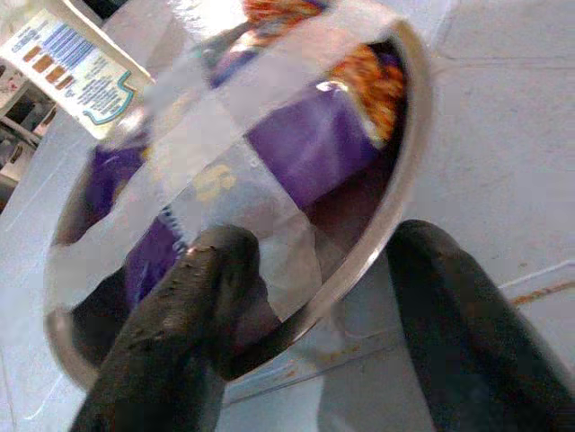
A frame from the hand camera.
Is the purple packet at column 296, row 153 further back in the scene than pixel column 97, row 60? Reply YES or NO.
NO

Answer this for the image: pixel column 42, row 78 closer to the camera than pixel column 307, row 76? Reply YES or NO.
NO

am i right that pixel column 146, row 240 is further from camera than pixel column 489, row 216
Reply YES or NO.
YES

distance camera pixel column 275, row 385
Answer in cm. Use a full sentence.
The depth at pixel column 275, row 385 is 10.6 cm.

